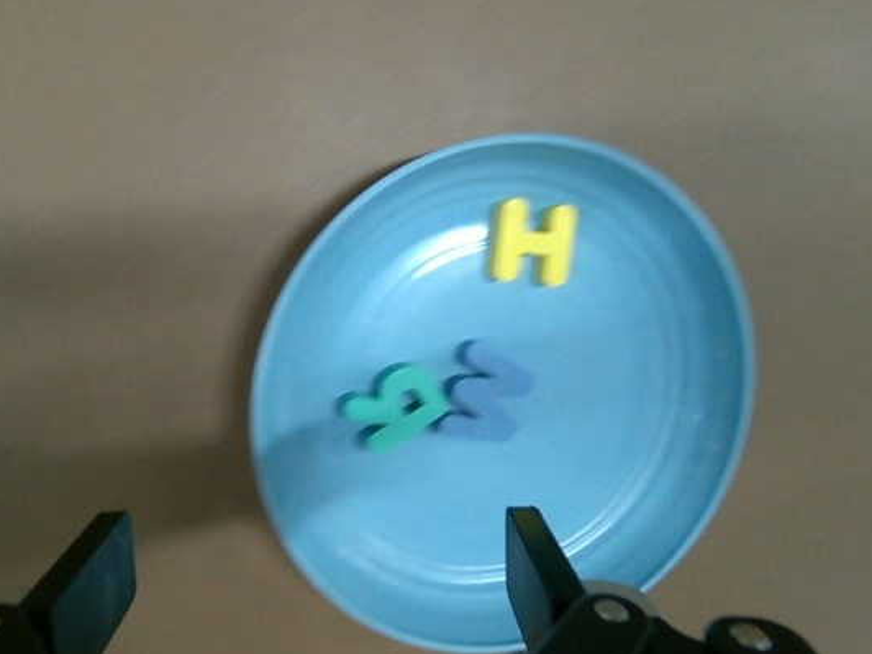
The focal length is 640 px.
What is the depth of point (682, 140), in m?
0.263
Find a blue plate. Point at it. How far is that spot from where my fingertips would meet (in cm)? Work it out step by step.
Where the fingertips would meet: pixel (320, 517), depth ≈ 16.4 cm
Blue plate: pixel (654, 548), depth ≈ 25.9 cm
Forward = object depth - fingertip depth = 25.9 - 16.4 = 9.5 cm
Right of the fingertips ≈ 13.1 cm
Down from the fingertips ≈ 4.8 cm
Straight-line distance = sqrt(forward^2 + right^2 + down^2) = sqrt(9.5^2 + 13.1^2 + 4.8^2) = 16.9 cm
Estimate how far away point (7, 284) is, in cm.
21.7
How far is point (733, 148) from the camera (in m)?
0.268
